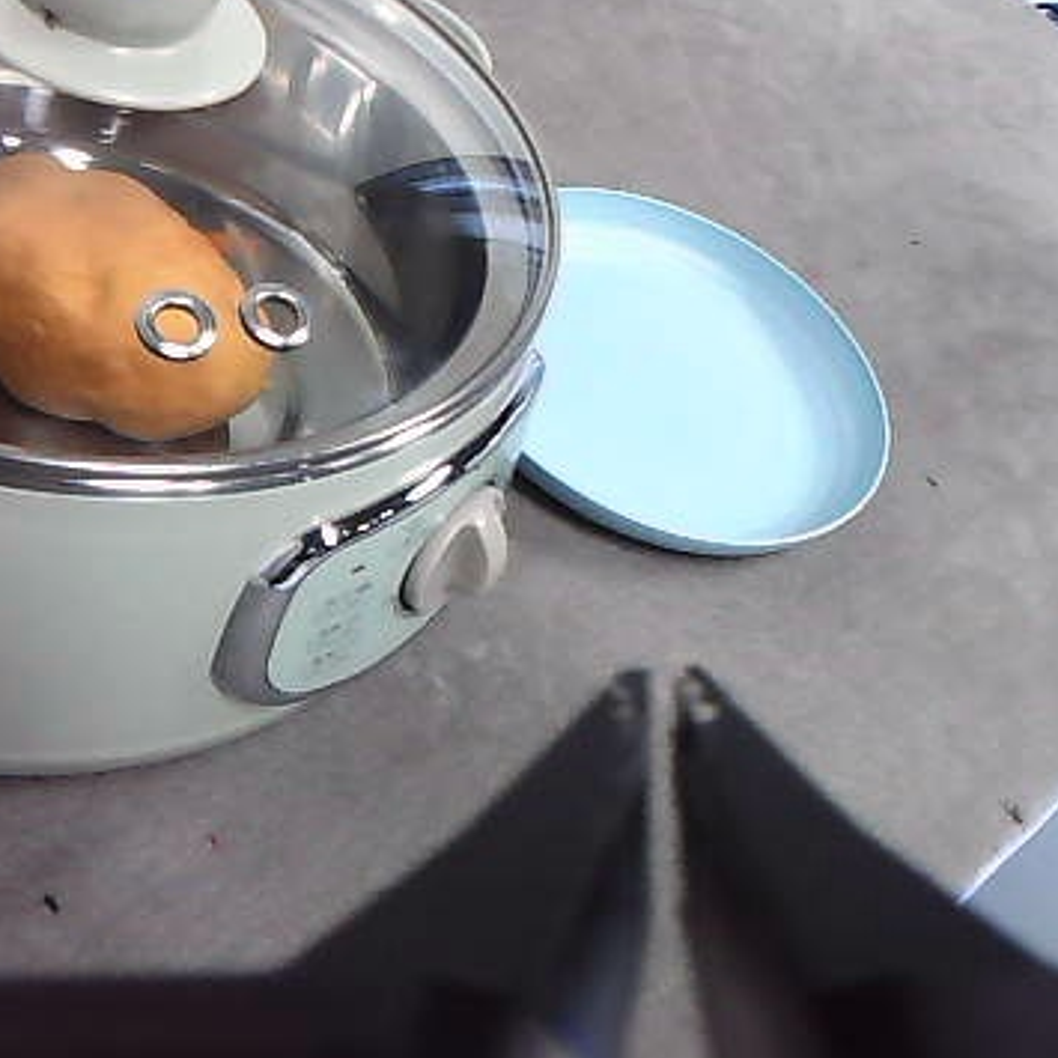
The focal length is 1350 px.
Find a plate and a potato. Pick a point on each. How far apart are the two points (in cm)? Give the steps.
Plate: at (710, 409), depth: about 56.7 cm
Potato: at (49, 260), depth: about 35.2 cm
Offset in the image plane: about 18.2 cm
Depth offset = 56.7 - 35.2 = 21.5 cm
Distance = sqrt(offset in the image plane^2 + depth offset^2) = sqrt(18.2^2 + 21.5^2) = 28.2 cm
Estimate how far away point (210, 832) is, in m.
0.370
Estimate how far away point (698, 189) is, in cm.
68.4
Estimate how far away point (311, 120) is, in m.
0.441
